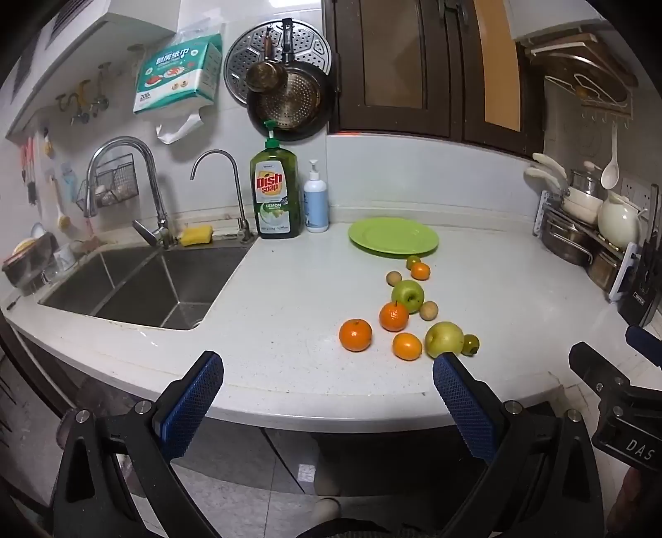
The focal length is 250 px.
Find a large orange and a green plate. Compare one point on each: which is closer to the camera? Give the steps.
Large orange: at (355, 335), depth: about 30.3 cm
Green plate: at (382, 234), depth: about 62.3 cm
Depths: 30.3 < 62.3
Answer: large orange
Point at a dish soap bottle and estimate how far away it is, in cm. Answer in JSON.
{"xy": [274, 186], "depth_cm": 55.3}
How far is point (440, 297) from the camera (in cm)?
40.4
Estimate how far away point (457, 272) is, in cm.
47.1
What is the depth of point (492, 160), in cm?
57.7
